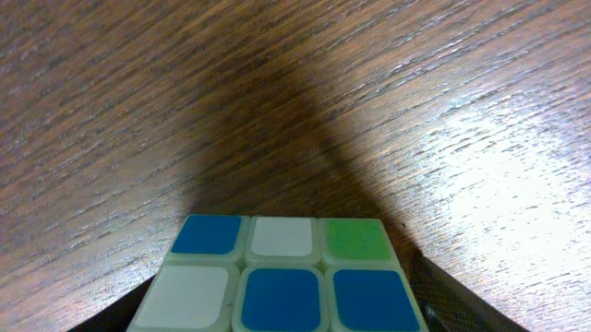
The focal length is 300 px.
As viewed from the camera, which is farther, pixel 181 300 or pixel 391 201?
pixel 391 201

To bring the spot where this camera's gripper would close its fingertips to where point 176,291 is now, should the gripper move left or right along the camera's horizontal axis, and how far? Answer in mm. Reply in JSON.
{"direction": "left", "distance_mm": 24}

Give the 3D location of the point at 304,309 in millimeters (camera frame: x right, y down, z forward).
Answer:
(2, 29, 59)

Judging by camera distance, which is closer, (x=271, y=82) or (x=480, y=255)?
(x=271, y=82)

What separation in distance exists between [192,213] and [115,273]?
0.038m

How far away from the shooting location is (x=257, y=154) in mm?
78

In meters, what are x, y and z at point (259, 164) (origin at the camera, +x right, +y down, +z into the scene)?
(-0.009, 0.000, 0.079)

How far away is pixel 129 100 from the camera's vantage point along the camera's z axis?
0.072 metres

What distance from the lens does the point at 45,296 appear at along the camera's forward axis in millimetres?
103

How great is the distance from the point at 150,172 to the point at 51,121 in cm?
2.6

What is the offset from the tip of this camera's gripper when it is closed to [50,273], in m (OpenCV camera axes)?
(-0.080, 0.001, 0.003)

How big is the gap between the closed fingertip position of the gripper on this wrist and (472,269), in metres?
0.059

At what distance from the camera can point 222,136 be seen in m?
0.076

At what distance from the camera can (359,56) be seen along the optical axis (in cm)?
6.7

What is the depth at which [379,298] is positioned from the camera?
0.206 ft

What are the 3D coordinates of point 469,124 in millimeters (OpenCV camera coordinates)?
(44, -10, 74)

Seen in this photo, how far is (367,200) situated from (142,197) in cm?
6.3

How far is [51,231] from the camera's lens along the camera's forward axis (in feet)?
0.294

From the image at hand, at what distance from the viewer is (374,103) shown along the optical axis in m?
0.072

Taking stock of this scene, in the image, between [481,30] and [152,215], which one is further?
[152,215]

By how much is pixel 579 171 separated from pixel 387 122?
0.056m

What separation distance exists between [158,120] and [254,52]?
0.097 ft

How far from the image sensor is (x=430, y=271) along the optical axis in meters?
0.080

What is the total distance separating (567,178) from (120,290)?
0.462 ft

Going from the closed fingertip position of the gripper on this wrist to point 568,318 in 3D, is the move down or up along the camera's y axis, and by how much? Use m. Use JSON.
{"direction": "down", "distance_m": 0.021}
